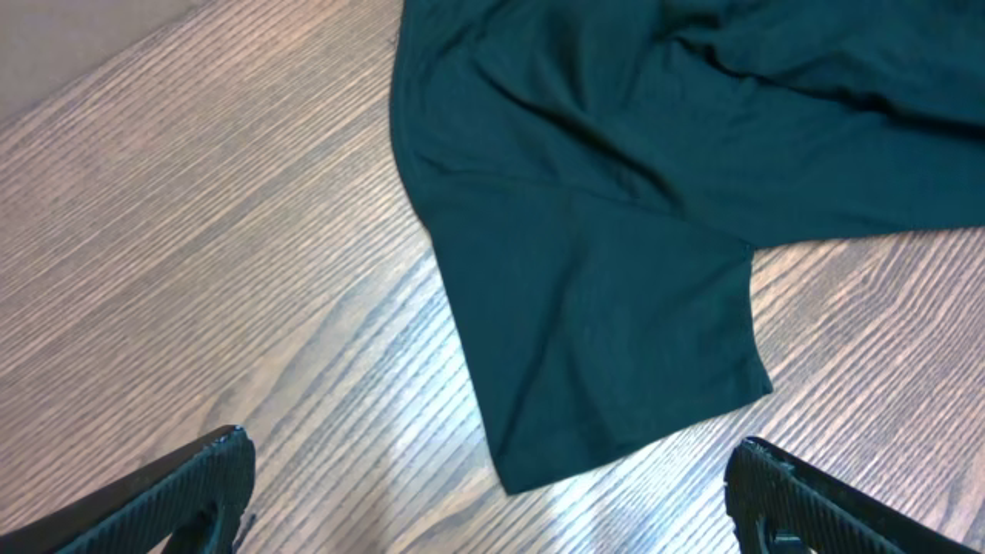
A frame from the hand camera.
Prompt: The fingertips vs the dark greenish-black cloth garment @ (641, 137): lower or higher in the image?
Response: lower

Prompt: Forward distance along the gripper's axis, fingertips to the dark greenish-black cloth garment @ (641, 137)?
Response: 25.1 cm

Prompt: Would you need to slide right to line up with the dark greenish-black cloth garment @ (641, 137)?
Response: yes

